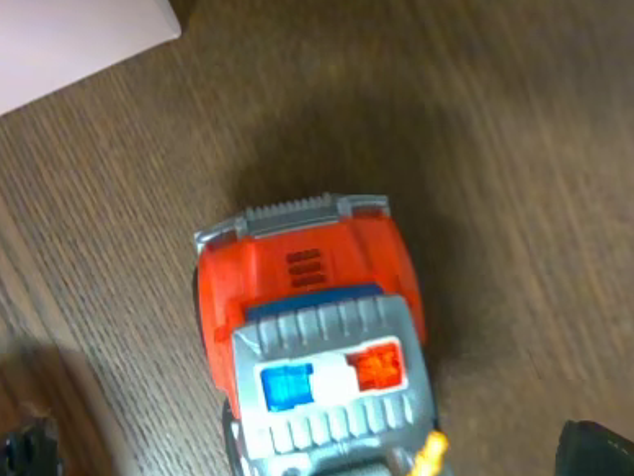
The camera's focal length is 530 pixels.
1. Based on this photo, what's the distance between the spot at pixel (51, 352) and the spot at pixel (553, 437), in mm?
181 millimeters
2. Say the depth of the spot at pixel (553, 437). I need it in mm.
196 millimeters
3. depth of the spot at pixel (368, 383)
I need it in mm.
109 millimeters
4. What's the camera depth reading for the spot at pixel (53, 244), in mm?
168 millimeters
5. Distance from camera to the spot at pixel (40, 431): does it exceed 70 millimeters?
yes
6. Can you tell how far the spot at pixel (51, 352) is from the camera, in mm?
172 millimeters
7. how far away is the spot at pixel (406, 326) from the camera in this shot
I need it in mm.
113 millimeters
